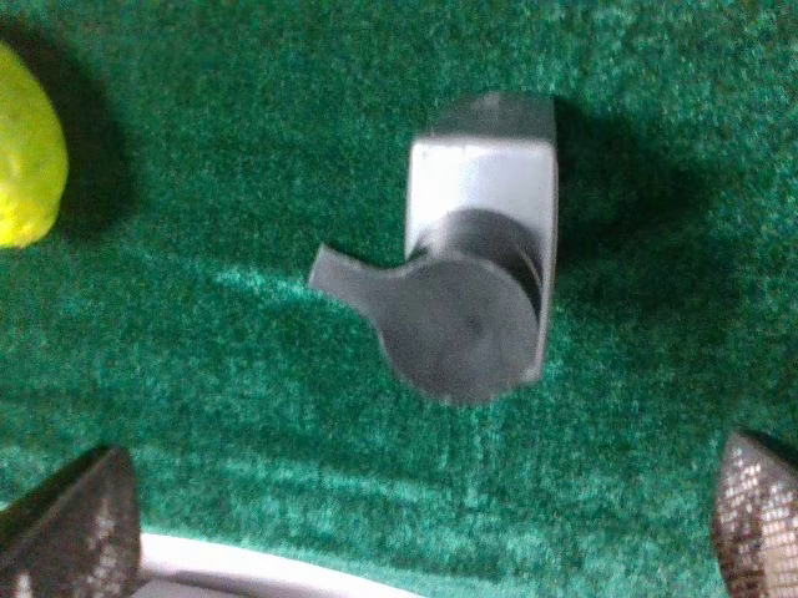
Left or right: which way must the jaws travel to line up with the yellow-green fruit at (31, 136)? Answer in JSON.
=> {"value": "left"}
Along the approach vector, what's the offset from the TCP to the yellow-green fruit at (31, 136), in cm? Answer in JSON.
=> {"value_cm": 17.0}
